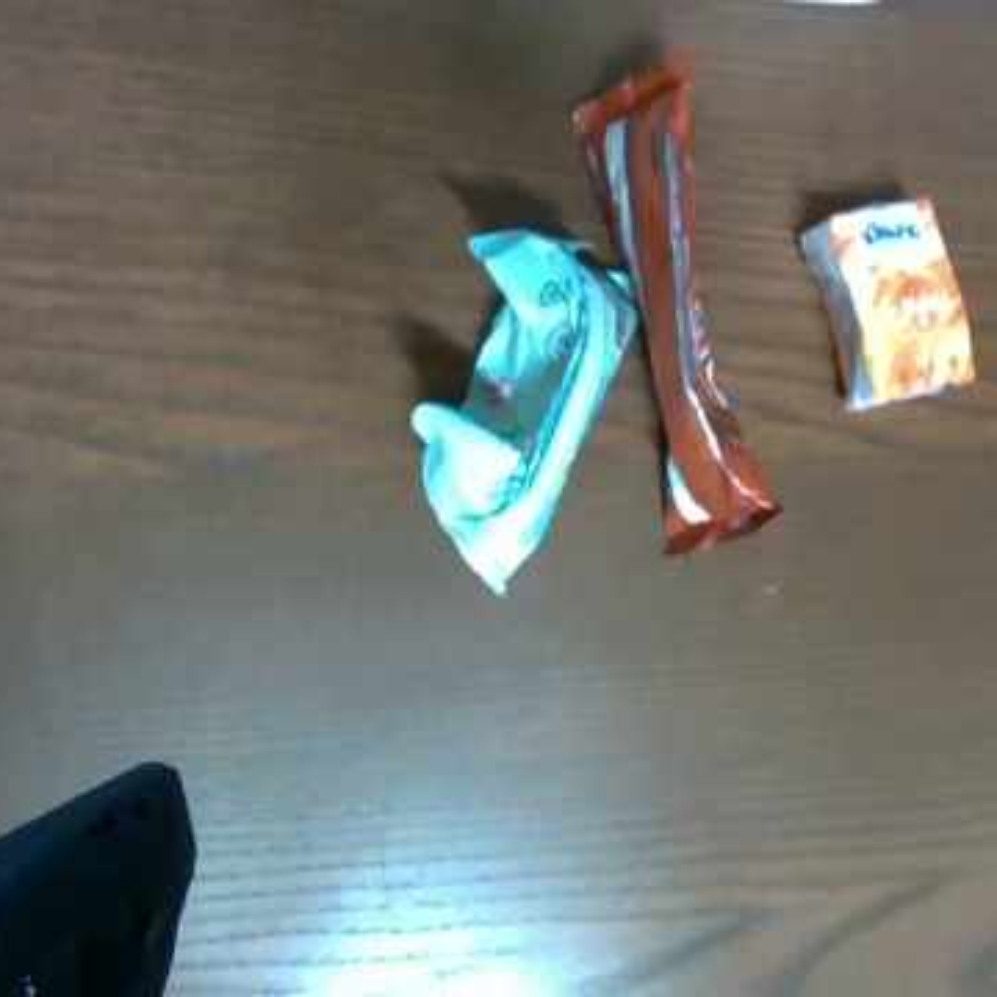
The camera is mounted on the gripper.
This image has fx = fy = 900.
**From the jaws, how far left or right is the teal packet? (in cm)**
Left 3 centimetres

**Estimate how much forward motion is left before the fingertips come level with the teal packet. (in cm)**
19 centimetres

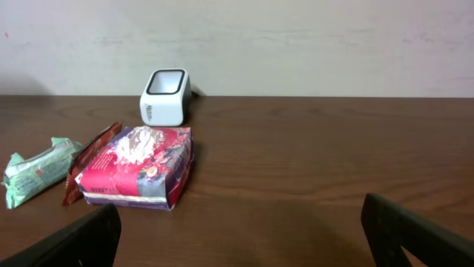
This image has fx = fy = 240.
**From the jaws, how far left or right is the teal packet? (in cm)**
Left 28 centimetres

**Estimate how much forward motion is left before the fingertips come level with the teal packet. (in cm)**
20 centimetres

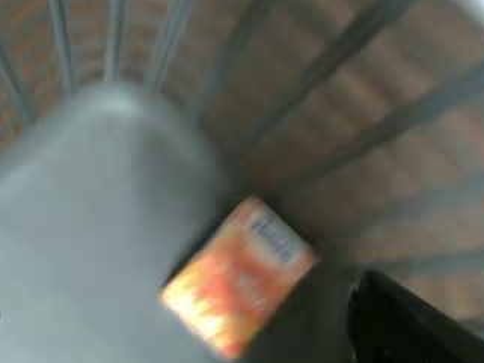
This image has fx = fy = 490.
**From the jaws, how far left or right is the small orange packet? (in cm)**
Right 3 centimetres

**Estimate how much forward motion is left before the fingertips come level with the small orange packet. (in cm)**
12 centimetres

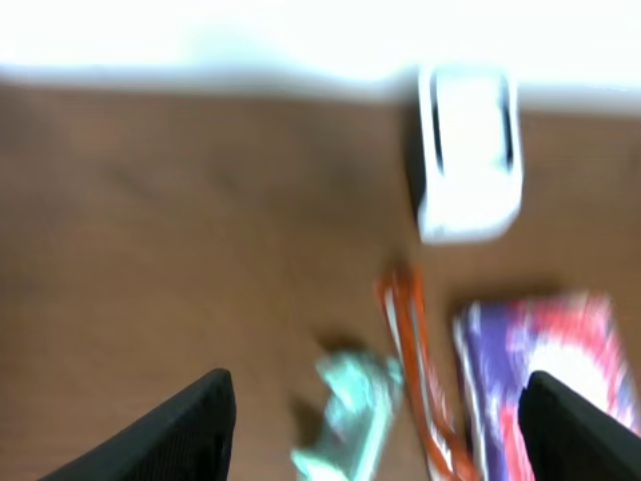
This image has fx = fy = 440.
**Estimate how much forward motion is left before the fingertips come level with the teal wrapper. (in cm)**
15 centimetres

